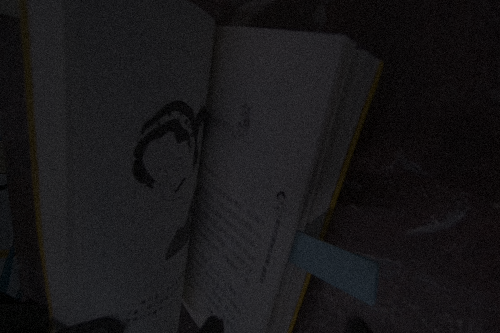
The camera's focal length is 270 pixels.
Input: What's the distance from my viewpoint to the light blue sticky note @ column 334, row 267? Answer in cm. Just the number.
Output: 14.1
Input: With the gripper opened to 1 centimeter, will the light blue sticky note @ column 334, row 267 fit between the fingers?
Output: no
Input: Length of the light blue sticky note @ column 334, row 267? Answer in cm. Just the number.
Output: 4.9
